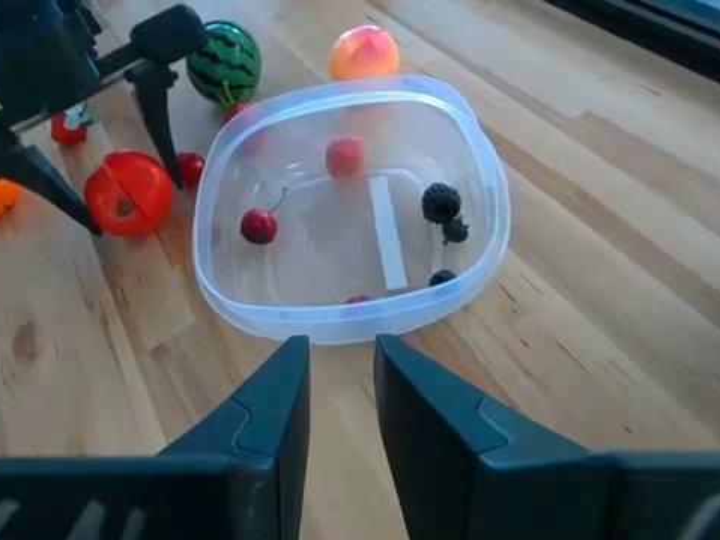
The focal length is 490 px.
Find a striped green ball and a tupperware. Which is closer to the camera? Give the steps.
Striped green ball: pixel (226, 62), depth: about 37.6 cm
Tupperware: pixel (356, 245), depth: about 31.3 cm
Comparison: 31.3 < 37.6
Answer: tupperware
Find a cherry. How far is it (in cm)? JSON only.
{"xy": [259, 224], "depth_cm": 31.9}
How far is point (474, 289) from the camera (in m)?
0.27
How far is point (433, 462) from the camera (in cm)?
7.2
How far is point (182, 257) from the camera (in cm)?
33.7
